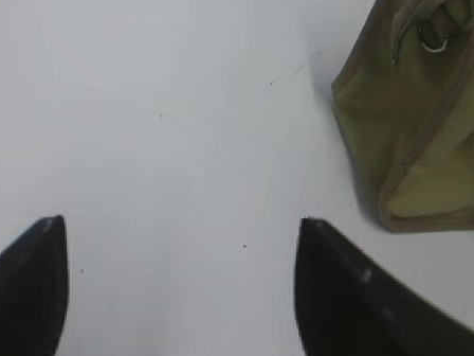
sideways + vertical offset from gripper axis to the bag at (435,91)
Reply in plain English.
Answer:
The gripper should go 18.7 centimeters right and 4.2 centimeters down.
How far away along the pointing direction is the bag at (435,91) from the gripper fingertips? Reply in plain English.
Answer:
26.4 centimeters along the approach axis.
